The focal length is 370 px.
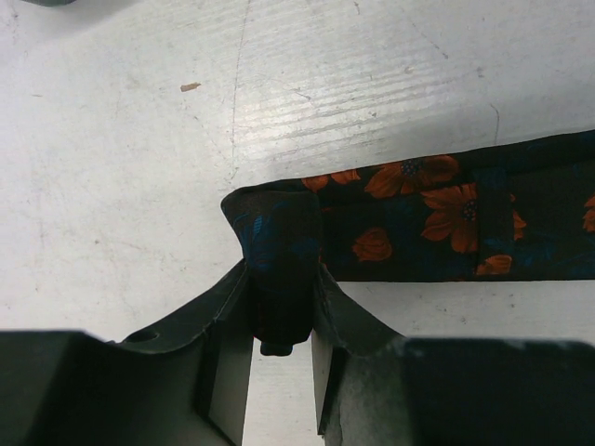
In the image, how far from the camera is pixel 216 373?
7.7cm

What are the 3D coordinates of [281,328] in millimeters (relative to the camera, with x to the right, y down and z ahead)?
(-5, 36, 128)

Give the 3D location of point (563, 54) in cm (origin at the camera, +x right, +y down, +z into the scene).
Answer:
(11.3, -7.3, 15.3)

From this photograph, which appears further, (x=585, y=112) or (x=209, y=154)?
(x=209, y=154)

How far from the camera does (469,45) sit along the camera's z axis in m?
0.161

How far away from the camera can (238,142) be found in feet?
0.661

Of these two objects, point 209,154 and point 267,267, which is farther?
point 209,154

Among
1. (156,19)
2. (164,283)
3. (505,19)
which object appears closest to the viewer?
(505,19)

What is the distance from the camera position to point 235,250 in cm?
21.8

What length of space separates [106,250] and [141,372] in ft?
0.745

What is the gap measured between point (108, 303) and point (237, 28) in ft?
0.654

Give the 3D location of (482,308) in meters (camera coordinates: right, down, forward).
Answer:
(0.097, 0.042, 0.187)

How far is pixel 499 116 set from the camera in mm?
165

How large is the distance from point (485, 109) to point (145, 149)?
18.5 cm

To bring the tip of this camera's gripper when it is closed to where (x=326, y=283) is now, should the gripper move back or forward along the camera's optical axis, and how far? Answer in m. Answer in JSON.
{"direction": "back", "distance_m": 0.035}

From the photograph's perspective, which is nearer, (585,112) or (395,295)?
(585,112)

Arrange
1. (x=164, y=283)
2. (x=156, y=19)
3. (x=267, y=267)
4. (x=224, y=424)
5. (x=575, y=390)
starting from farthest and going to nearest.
1. (x=164, y=283)
2. (x=156, y=19)
3. (x=267, y=267)
4. (x=224, y=424)
5. (x=575, y=390)

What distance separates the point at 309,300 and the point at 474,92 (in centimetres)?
12.2

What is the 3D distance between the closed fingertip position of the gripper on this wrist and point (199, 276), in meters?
0.098

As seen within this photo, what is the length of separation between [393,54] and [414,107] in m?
0.026

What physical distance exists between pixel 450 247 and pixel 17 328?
326mm

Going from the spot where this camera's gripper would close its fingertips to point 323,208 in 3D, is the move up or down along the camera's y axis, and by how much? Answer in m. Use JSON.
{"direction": "up", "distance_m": 0.027}

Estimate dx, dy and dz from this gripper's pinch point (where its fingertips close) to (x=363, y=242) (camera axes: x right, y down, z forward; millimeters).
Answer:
(38, -10, 31)

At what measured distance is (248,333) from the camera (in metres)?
0.122

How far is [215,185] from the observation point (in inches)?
8.34

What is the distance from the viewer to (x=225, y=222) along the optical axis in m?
0.215

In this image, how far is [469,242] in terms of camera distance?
0.165m
